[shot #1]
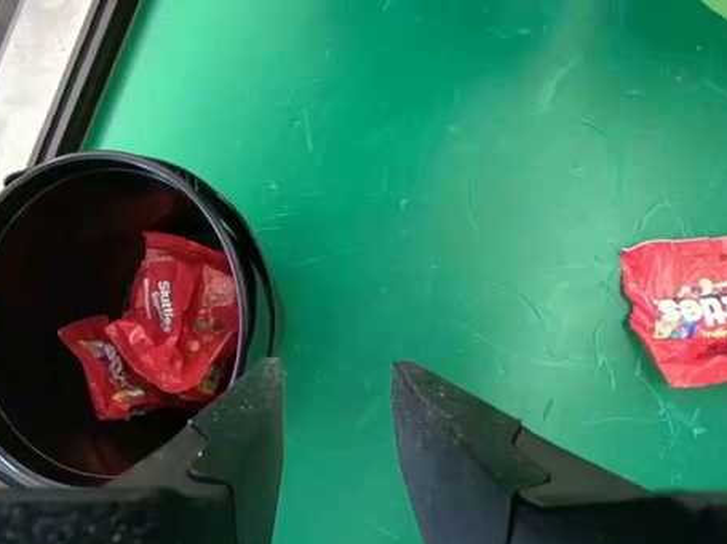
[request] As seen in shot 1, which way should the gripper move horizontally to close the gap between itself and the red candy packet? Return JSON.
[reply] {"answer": "right"}
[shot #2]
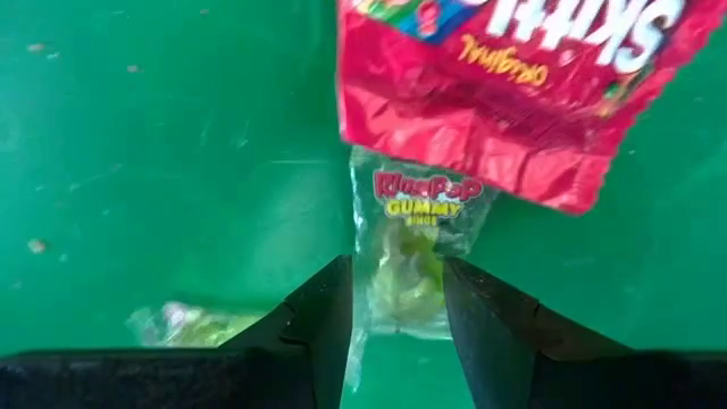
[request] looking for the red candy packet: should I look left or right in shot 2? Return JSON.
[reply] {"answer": "right"}
